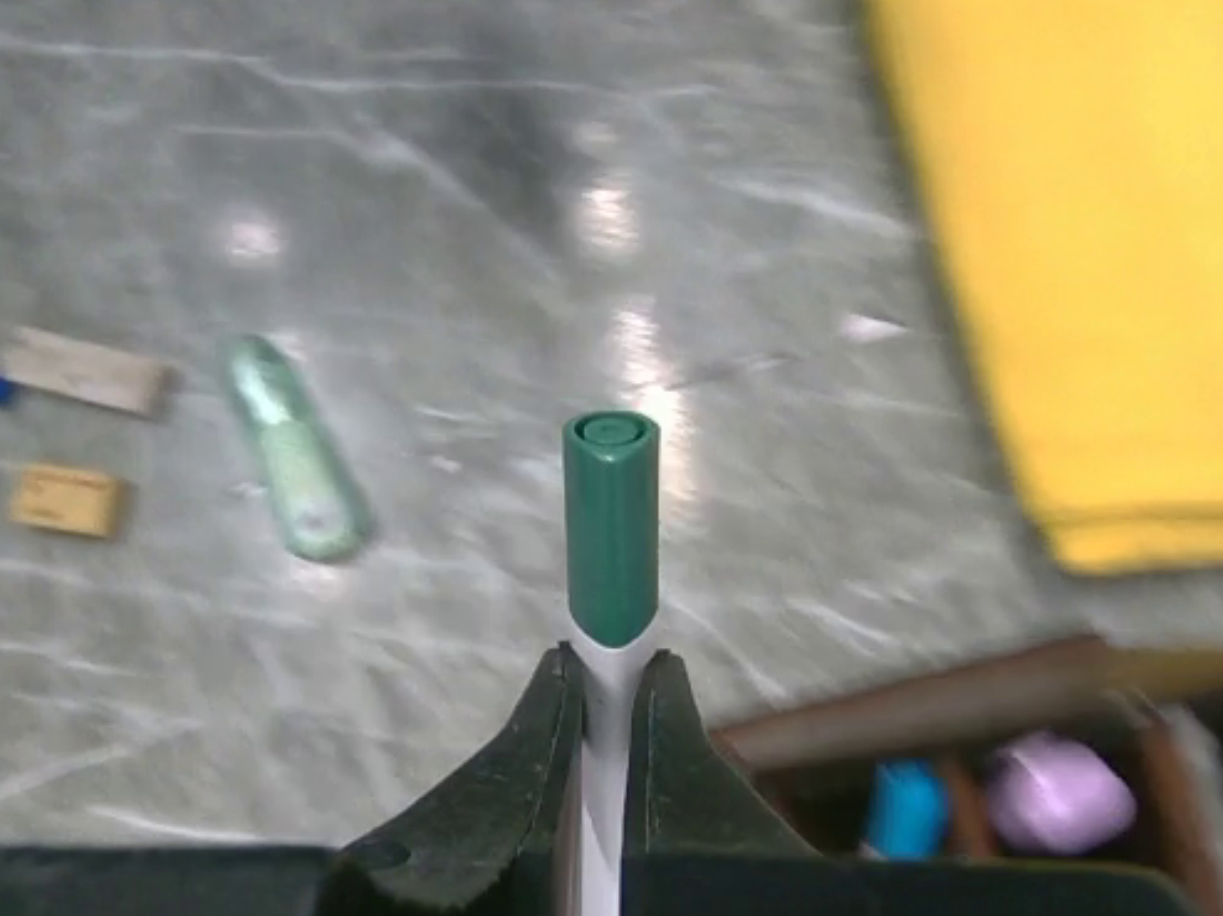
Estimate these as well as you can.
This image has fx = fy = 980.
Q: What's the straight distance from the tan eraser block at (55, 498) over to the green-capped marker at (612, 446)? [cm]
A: 29.7 cm
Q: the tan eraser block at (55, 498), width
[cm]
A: Looks like 2.3 cm.
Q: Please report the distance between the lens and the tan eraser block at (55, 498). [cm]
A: I'd say 33.7 cm.
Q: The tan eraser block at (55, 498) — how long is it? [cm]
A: Around 3.6 cm, longest side.
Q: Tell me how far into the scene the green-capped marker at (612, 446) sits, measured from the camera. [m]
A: About 0.120 m.
